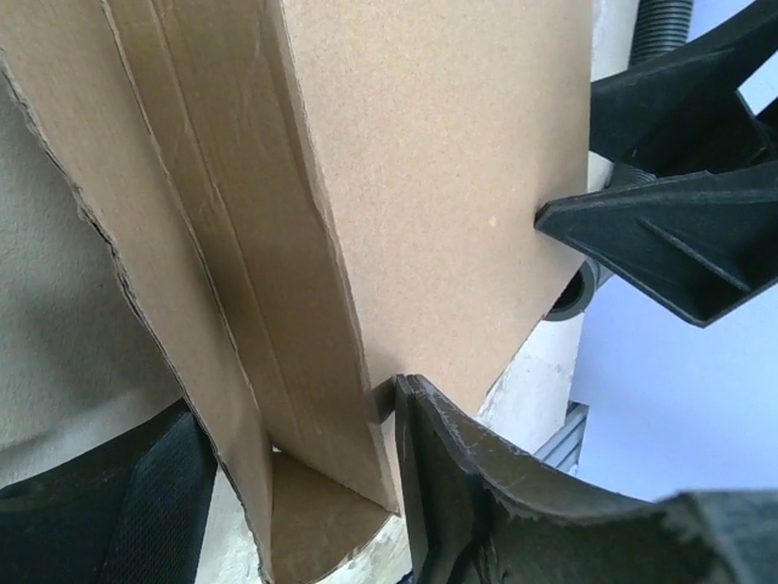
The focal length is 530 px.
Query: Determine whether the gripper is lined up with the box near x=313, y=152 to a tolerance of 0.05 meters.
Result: Nope.
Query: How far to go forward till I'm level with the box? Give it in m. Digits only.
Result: 0.010
